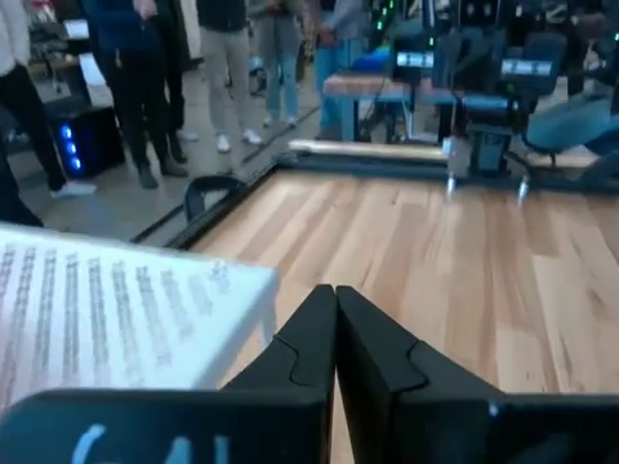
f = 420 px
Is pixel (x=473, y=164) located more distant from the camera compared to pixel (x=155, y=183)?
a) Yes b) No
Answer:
b) No
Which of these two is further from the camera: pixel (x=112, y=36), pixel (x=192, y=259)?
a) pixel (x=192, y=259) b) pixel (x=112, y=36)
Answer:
b) pixel (x=112, y=36)
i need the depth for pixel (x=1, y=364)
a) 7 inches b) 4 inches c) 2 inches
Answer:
a) 7 inches
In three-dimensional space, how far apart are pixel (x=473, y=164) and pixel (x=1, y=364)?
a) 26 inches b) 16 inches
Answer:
a) 26 inches
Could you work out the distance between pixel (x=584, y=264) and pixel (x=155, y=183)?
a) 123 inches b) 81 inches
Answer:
a) 123 inches
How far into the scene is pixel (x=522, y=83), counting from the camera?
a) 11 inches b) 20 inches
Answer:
b) 20 inches
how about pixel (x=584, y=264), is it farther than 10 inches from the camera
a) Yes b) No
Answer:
a) Yes
